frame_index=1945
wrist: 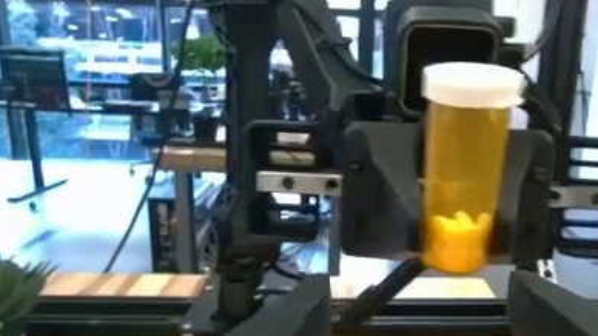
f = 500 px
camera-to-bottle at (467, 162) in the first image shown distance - 13 cm
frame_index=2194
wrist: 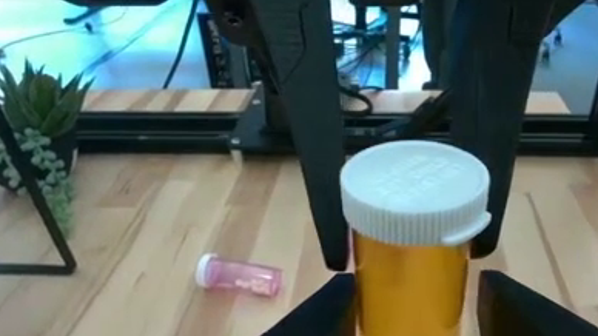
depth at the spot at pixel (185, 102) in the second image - 74 cm
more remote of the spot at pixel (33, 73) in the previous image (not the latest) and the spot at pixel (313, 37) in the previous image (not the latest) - The spot at pixel (33, 73) in the previous image (not the latest)
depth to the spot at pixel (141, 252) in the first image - 299 cm
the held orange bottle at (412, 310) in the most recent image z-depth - 9 cm
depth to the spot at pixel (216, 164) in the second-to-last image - 182 cm
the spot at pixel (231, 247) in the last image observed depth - 46 cm
